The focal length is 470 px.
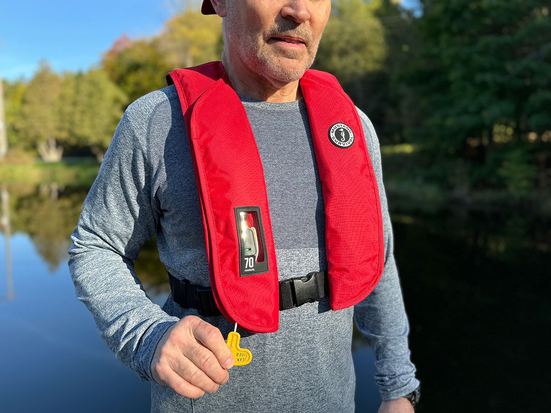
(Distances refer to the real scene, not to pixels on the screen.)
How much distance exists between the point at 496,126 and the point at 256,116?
15.5 m

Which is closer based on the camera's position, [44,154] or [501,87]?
[501,87]

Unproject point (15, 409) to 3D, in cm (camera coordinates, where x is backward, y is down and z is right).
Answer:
(-436, 188, -240)

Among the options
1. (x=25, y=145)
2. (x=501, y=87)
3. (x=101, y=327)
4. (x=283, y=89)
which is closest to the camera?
(x=101, y=327)

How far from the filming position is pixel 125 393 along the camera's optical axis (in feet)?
15.2

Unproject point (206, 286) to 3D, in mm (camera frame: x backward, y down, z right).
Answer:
(-1134, 192, -165)

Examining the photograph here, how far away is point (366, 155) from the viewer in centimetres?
133

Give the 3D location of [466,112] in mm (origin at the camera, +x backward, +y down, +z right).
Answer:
(-13680, -2739, 5524)

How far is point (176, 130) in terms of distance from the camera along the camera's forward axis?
1.15 m

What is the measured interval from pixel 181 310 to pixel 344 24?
24.2 m

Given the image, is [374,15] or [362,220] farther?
[374,15]

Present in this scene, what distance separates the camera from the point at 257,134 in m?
1.21

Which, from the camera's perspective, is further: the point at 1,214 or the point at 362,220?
the point at 1,214

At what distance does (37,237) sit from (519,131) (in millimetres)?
13407

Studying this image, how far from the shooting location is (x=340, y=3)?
82.2 feet

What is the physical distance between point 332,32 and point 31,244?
17621mm

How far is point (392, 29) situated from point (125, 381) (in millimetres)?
23907

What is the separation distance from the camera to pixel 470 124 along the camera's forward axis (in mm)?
13367

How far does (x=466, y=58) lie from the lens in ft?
43.6

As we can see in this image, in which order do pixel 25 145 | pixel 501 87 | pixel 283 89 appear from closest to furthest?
pixel 283 89, pixel 501 87, pixel 25 145

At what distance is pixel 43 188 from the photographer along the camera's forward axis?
2114 cm

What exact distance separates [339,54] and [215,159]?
23723mm

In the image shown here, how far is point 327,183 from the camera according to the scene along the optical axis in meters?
1.21
